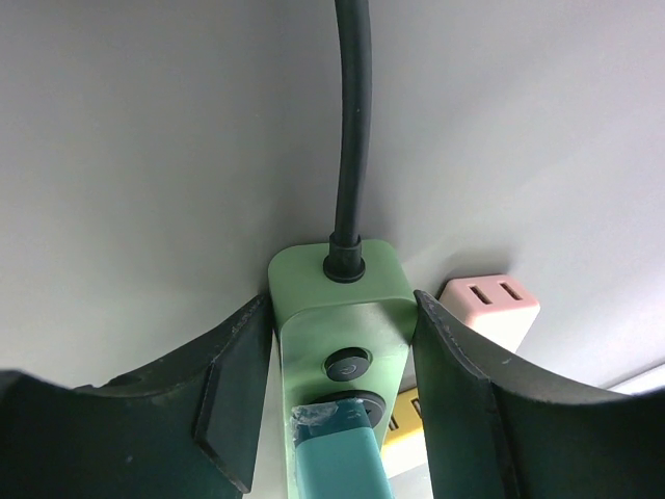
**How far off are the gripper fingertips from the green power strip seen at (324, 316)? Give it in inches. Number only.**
1.2

